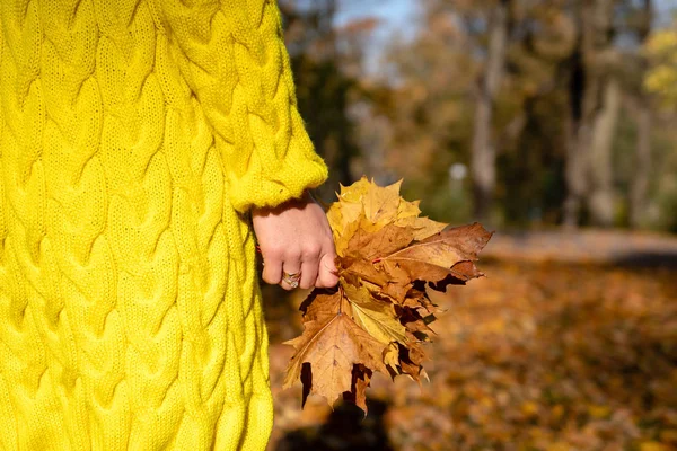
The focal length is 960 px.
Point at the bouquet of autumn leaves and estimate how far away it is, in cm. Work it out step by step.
Location: (379, 292)
Edge pixels: (305, 400), (418, 202)
Span in the image = sqrt((418 - 305)**2 + (400 - 202)**2) = 228 px
True span ~ 25.4 cm
Distance = focal length * true span / span in the image = 960 * 25.4 / 228 = 106.9 cm
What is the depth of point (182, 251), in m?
0.95
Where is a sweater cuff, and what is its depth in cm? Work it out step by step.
Location: (278, 178)
Edge pixels: (230, 199), (322, 159)
Span in the image = sqrt((322 - 230)**2 + (199 - 159)**2) = 100 px
True span ~ 10.0 cm
Distance = focal length * true span / span in the image = 960 * 10.0 / 100 = 96.0 cm
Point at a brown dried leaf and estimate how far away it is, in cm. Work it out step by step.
Location: (332, 348)
Edge pixels: (327, 400), (337, 291)
Span in the image = sqrt((337 - 327)**2 + (400 - 291)**2) = 109 px
True span ~ 11.9 cm
Distance = focal length * true span / span in the image = 960 * 11.9 / 109 = 104.8 cm
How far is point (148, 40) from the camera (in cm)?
94.8
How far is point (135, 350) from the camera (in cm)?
95.2
